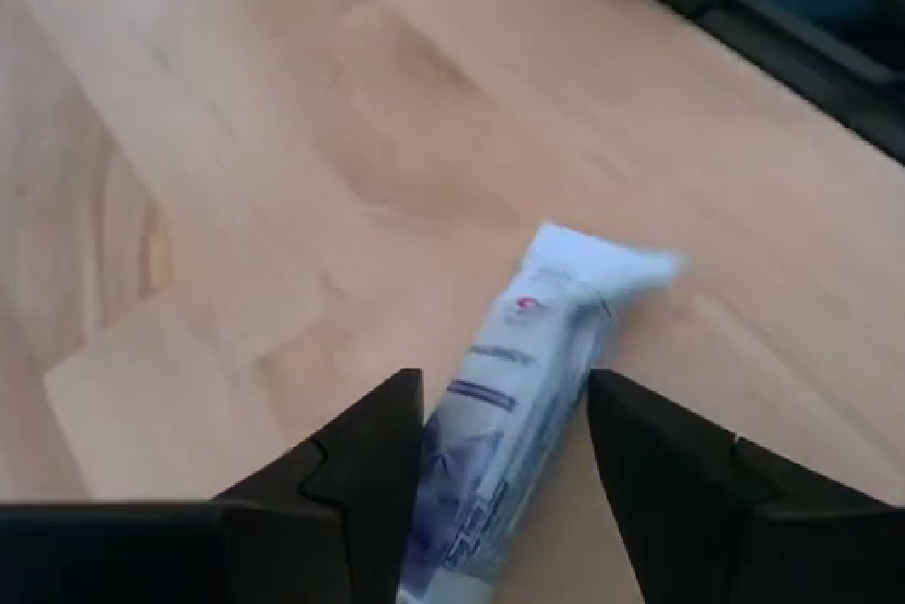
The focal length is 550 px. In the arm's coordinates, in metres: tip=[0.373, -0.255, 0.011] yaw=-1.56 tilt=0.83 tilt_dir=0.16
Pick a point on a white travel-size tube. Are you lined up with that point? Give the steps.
White travel-size tube: at (517, 387)
Where the gripper would land if lowered straight down: (509, 398)
Offset right in the picture ≈ 0.002 m
Offset up in the picture ≈ 0.001 m
Picture right, in the arm's axes = (cos(yaw), sin(yaw)) = (cos(-1.56), sin(-1.56)) = (0.011, -1.000)
Picture up, in the arm's axes = (-sin(yaw), cos(yaw)) = (1.000, 0.011)
Move = offset right · picture right + offset up · picture up = 0.002 · (0.011, -1.000) + 0.001 · (1.000, 0.011) = (0.001, -0.002) m
Target = tip + move = (0.373, -0.255) + (0.001, -0.002) = (0.374, -0.257) m
Length of the move = √(0.001² + (-0.002)²) = 0.002 m
Lined up (within 0.02 m)? 0.002 < 0.02, so yes
